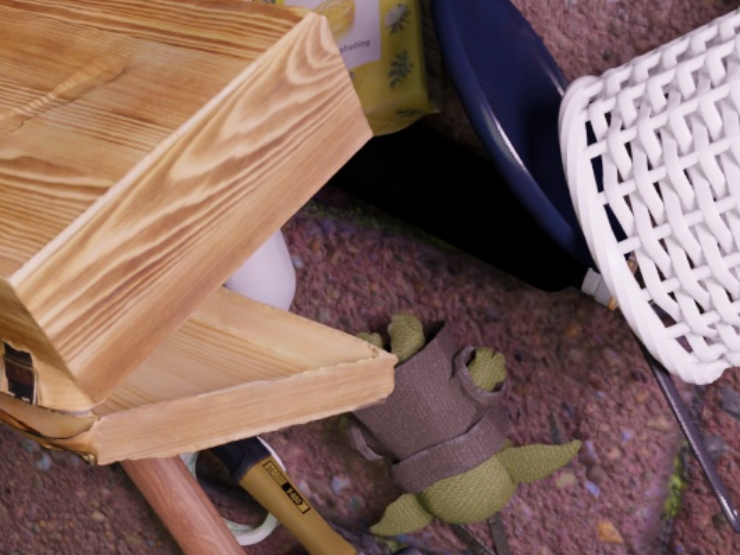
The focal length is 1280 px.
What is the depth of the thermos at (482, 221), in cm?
83.9
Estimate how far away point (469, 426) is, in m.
0.84
